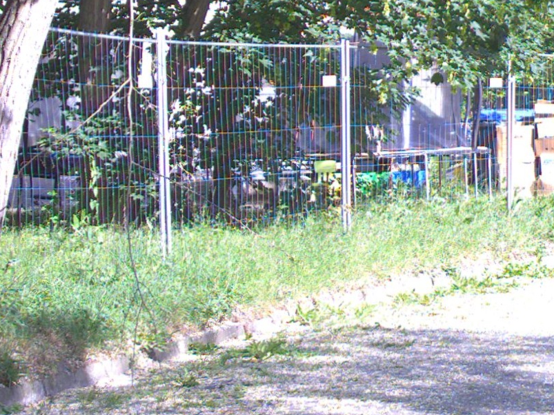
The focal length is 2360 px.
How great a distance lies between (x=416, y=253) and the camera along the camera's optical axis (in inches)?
765

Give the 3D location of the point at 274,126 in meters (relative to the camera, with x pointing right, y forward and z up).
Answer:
(-0.03, 22.92, 0.78)

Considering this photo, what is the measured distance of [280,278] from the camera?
17.1 m

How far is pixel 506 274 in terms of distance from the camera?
1935cm

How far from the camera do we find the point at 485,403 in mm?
11668

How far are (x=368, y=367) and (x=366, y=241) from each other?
612 cm

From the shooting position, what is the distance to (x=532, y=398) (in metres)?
11.9

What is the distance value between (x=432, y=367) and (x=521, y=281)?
233 inches

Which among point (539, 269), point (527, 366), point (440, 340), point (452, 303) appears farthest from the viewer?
point (539, 269)

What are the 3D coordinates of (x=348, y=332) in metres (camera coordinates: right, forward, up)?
(0.46, 15.32, -0.80)

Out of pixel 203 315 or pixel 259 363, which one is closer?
pixel 259 363

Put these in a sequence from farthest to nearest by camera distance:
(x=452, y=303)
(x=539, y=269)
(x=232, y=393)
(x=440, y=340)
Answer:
1. (x=539, y=269)
2. (x=452, y=303)
3. (x=440, y=340)
4. (x=232, y=393)

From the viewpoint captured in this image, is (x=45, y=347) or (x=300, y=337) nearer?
(x=45, y=347)

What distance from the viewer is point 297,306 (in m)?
16.9

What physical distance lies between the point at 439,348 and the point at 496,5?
721 cm

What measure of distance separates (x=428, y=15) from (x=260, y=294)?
16.7ft

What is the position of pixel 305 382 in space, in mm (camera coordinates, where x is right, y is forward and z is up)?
(153, 12714, -937)

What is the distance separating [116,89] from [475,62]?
3916mm

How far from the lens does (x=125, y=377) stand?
44.8 ft

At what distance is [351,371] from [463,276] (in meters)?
7.17

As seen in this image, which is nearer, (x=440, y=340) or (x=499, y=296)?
(x=440, y=340)

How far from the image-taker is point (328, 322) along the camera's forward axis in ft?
54.8

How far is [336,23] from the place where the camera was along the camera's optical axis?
21175 millimetres
